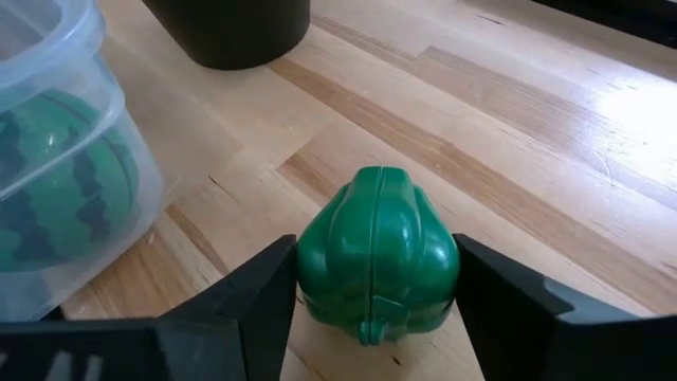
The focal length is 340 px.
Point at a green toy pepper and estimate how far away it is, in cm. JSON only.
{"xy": [377, 245], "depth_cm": 8.5}
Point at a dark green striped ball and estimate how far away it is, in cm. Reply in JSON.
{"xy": [67, 213], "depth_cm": 10.1}
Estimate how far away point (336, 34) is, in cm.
20.7
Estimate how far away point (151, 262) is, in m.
0.137
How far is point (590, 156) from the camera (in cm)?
14.8
